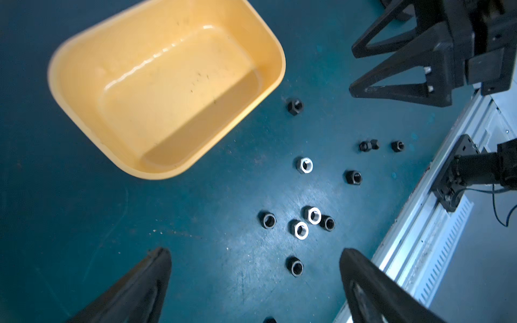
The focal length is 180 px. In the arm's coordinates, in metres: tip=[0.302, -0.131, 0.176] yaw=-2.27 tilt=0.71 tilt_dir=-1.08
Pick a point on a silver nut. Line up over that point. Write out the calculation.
Silver nut: at (304, 165)
Spot straight below the gripper: (218, 216)
Gap right in the image: about 0.142 m
Gap up in the image: about 0.074 m
Image right, in the arm's axes = (cos(yaw), sin(yaw)) = (cos(-2.27), sin(-2.27)) = (-0.644, -0.765)
Image up, in the arm's axes = (-sin(yaw), cos(yaw)) = (0.765, -0.644)
Move = gap right * image right + gap up * image up = 0.142 * (-0.644, -0.765) + 0.074 * (0.765, -0.644) = (-0.035, -0.156) m
Target = tip + move = (0.302, -0.131) + (-0.035, -0.156) = (0.267, -0.287) m
Distance to move = sqrt((-0.035)^2 + (-0.156)^2) = 0.160 m
Lined up before moving (within 0.02 m)? 0.160 >= 0.02, so no
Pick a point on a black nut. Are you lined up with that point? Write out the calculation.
Black nut: at (295, 106)
Spot straight below the gripper: (218, 216)
Gap right in the image: about 0.125 m
Gap up in the image: about 0.168 m
Image right, in the arm's axes = (cos(yaw), sin(yaw)) = (cos(-2.27), sin(-2.27)) = (-0.644, -0.765)
Image up, in the arm's axes = (-sin(yaw), cos(yaw)) = (0.765, -0.644)
Move = gap right * image right + gap up * image up = 0.125 * (-0.644, -0.765) + 0.168 * (0.765, -0.644) = (0.048, -0.204) m
Target = tip + move = (0.302, -0.131) + (0.048, -0.204) = (0.350, -0.335) m
Distance to move = sqrt(0.048^2 + (-0.204)^2) = 0.210 m
Lined up (within 0.02 m)? 0.210 >= 0.02, so no
